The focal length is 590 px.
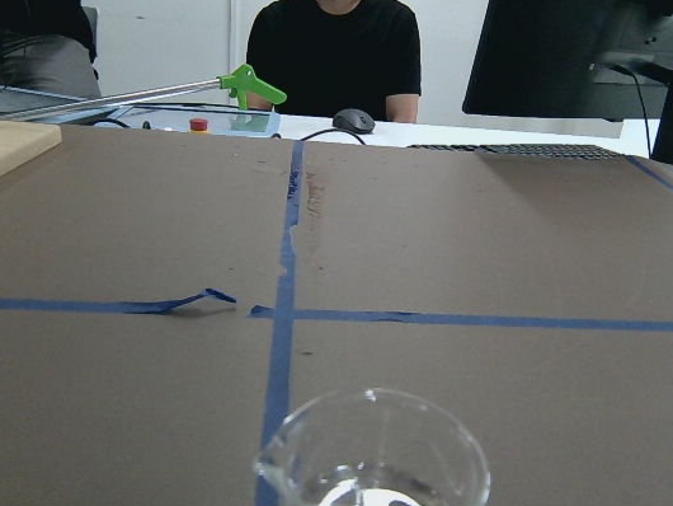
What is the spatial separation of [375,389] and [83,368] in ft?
0.418

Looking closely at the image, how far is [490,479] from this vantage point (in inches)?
8.48

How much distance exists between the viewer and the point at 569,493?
0.211 metres

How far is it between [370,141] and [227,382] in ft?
3.140

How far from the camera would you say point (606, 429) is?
0.246 metres

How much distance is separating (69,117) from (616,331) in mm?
953

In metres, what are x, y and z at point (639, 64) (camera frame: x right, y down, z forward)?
(0.420, -0.262, 0.793)

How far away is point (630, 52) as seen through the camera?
77.7 centimetres

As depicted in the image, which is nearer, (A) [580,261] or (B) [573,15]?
(A) [580,261]

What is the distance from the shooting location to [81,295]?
31.8 centimetres

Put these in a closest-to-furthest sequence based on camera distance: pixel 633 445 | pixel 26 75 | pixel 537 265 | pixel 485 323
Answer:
pixel 633 445
pixel 485 323
pixel 537 265
pixel 26 75

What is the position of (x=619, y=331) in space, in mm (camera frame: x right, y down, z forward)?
(158, 44, 324)

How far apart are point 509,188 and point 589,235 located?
4.72 inches

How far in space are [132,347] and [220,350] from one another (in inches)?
1.57

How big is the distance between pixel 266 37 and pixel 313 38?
0.127m

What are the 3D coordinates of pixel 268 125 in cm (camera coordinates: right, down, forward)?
(-12.4, -23.3, 107.4)

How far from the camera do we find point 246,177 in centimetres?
53.6

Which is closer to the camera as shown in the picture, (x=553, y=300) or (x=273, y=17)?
(x=553, y=300)

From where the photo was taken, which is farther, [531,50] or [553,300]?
[531,50]

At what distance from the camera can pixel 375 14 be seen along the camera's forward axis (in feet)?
4.995

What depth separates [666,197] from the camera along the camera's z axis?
0.585 meters

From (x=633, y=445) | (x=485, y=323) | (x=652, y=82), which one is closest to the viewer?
(x=633, y=445)

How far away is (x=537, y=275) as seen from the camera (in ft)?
1.268
